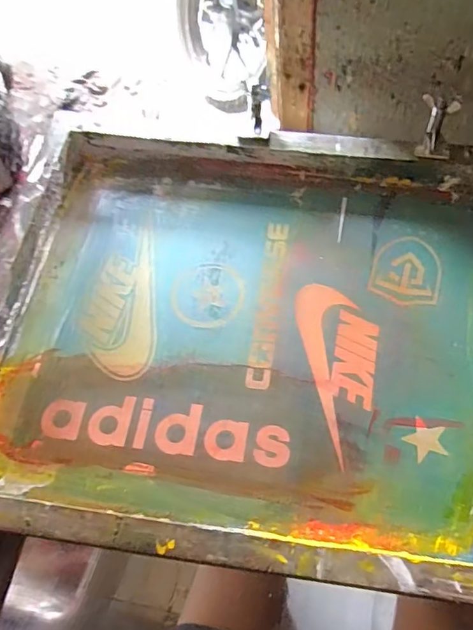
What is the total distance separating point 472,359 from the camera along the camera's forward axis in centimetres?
46.0

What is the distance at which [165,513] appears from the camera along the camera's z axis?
42.8cm

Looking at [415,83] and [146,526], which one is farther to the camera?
[415,83]

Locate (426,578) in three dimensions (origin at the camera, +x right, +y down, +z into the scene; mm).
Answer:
(145, 201, 343)

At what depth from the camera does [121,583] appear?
948 millimetres

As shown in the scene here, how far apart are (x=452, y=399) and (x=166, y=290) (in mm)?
314

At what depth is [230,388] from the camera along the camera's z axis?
0.48 m

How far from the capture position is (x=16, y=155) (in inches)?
24.84

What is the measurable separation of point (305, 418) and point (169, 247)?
24.7cm

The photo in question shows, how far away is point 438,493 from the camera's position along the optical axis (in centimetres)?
40.7

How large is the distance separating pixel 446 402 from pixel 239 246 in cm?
27.5

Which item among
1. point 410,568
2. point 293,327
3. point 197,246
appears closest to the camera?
point 410,568

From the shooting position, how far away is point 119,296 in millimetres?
551

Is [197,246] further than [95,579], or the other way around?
[95,579]

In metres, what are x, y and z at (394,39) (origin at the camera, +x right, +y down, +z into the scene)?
(0.186, -0.312, 0.595)

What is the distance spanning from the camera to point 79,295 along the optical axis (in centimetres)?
55.9

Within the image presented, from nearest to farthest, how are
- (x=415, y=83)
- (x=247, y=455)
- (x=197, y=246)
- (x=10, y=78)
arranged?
(x=247, y=455) → (x=197, y=246) → (x=415, y=83) → (x=10, y=78)

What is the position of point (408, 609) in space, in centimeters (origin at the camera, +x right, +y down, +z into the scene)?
(17.1, 29.4, 44.5)

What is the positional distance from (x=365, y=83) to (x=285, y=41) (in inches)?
4.37

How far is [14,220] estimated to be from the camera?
56.0 centimetres

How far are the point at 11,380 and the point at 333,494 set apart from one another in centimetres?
34.0

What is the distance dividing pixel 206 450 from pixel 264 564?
0.395 feet

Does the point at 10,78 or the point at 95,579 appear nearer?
the point at 10,78
